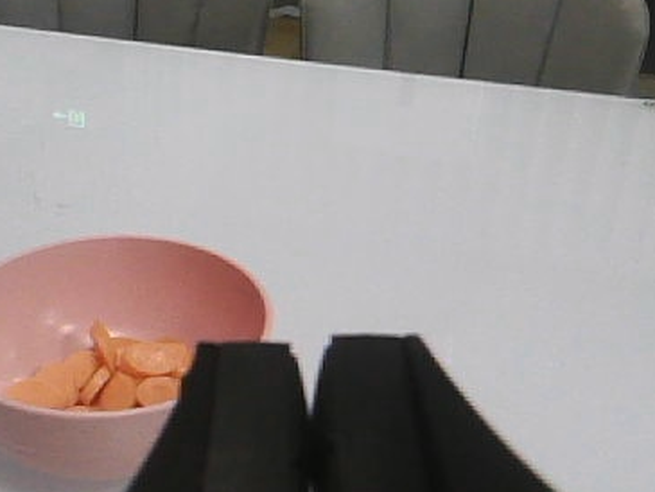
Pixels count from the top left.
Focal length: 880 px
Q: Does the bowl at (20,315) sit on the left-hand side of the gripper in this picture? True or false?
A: true
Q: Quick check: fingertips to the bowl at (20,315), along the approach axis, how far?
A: 26.2 centimeters
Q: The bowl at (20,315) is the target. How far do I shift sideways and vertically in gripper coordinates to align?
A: left: 12.9 centimeters and down: 13.9 centimeters
